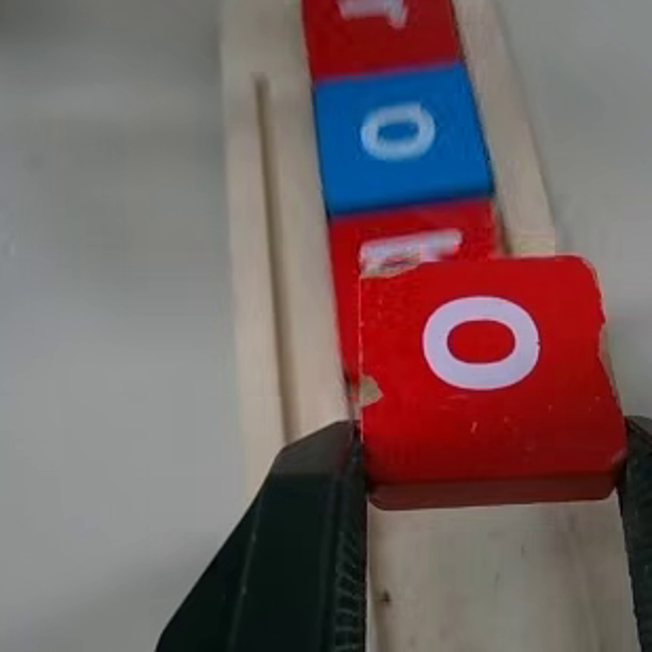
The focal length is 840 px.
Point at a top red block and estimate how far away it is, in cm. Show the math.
Pixel: (370, 24)
Edges: (304, 30), (453, 11)
Apparent size = √((453 − 304)² + (30 − 11)²) = 150 px
True size ≈ 3.1 cm
Distance from the camera = focal length × true size ÷ apparent size = 840 × 3.1 ÷ 150 = 17.4 cm
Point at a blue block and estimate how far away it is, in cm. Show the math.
Pixel: (399, 136)
Edges: (320, 149), (479, 129)
Apparent size = √((479 − 320)² + (149 − 129)²) = 160 px
True size ≈ 3.1 cm
Distance from the camera = focal length × true size ÷ apparent size = 840 × 3.1 ÷ 160 = 16.3 cm
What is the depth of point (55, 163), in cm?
17.6
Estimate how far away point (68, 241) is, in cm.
16.7
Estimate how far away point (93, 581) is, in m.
0.14
